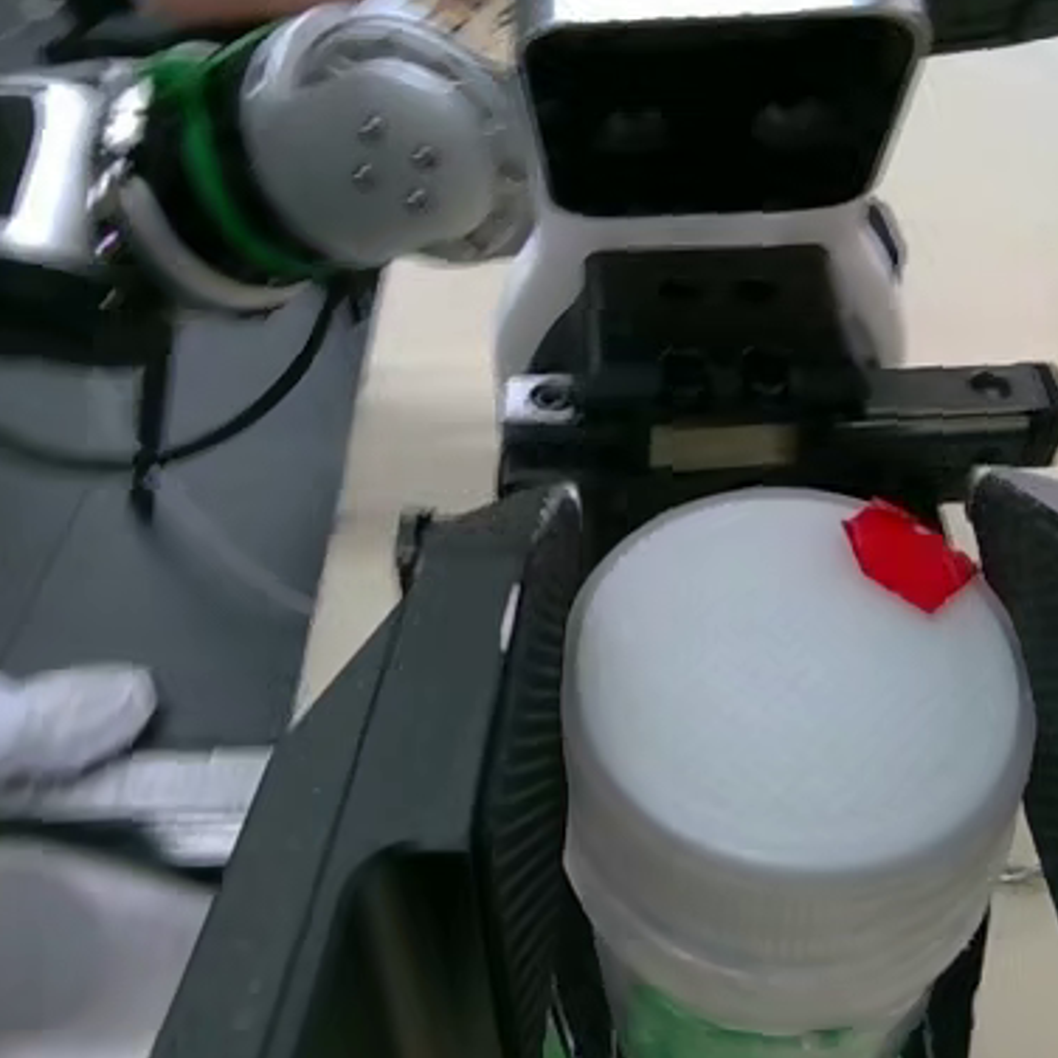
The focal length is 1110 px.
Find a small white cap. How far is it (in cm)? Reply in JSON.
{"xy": [800, 747], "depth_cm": 8.0}
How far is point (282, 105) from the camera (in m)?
0.222
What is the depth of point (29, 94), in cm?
26.4
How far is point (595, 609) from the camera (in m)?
0.090
